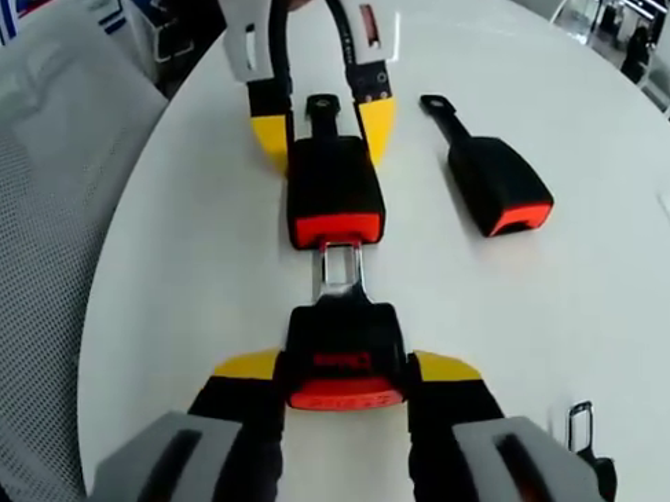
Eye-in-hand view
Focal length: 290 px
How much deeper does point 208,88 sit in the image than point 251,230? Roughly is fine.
about 0.10 m
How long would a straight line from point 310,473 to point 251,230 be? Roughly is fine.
about 0.14 m
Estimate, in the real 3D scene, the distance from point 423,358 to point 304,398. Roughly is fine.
about 0.05 m
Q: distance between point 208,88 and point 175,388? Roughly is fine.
about 0.30 m
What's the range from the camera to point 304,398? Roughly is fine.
about 0.11 m
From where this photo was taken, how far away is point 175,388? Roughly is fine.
about 0.12 m
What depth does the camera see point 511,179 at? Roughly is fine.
about 0.15 m
